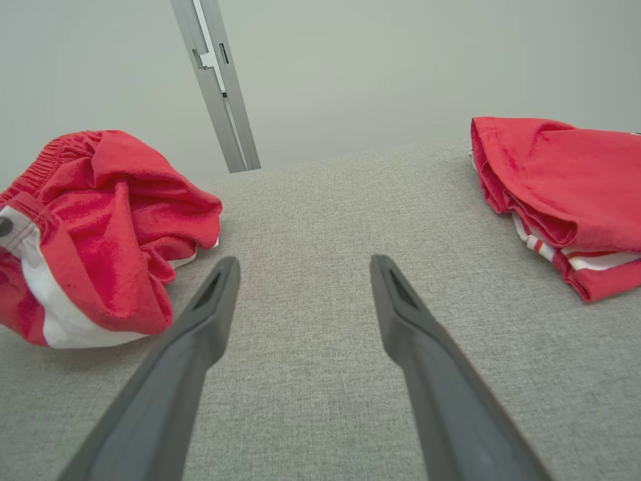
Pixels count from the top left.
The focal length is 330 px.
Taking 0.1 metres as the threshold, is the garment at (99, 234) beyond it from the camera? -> Yes
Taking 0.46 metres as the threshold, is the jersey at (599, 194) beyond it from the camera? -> No
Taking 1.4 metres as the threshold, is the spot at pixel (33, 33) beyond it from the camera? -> No
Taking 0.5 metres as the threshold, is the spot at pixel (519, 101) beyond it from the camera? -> Yes
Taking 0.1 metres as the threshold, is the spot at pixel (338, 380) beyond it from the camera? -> Yes
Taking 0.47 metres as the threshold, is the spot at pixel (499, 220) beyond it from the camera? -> No
